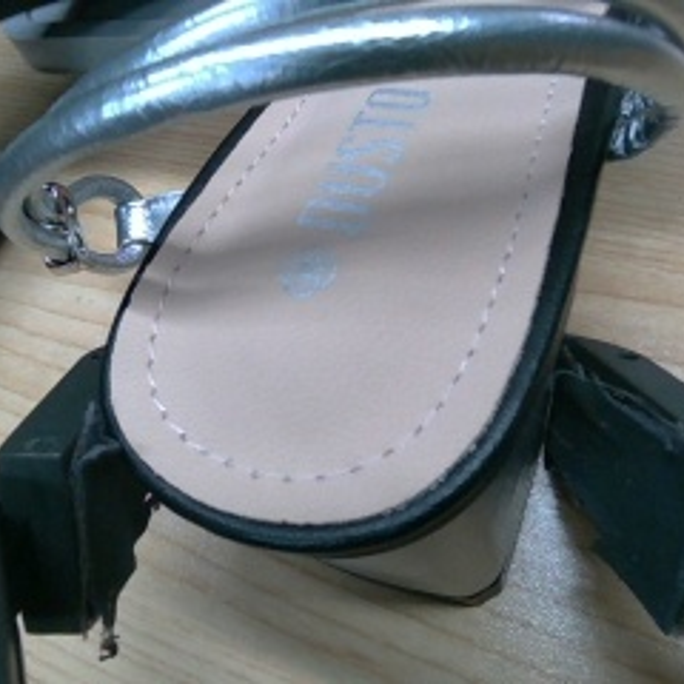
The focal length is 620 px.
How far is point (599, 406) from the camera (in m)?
0.078
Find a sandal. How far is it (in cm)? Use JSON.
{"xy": [326, 391], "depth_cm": 6.3}
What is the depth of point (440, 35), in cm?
5.1
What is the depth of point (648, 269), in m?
0.116
